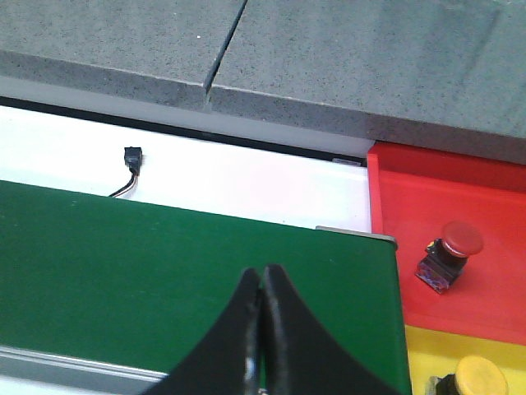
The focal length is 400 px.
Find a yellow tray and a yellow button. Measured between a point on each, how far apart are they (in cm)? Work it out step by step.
Yellow tray: at (423, 362), depth ~ 37.6 cm
Yellow button: at (478, 379), depth ~ 29.7 cm
Gap across the image ~ 2.3 cm
Depth gap = 37.6 - 29.7 = 7.9 cm
Straight-line distance = sqrt(gap across the image**2 + depth gap**2) = sqrt(2.3**2 + 7.9**2) = 8.2 cm
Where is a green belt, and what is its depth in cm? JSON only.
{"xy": [165, 263], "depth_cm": 34.8}
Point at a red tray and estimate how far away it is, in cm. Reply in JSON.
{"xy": [460, 198], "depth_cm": 52.6}
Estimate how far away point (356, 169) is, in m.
0.547
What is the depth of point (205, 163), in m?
0.529
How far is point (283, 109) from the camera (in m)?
0.493
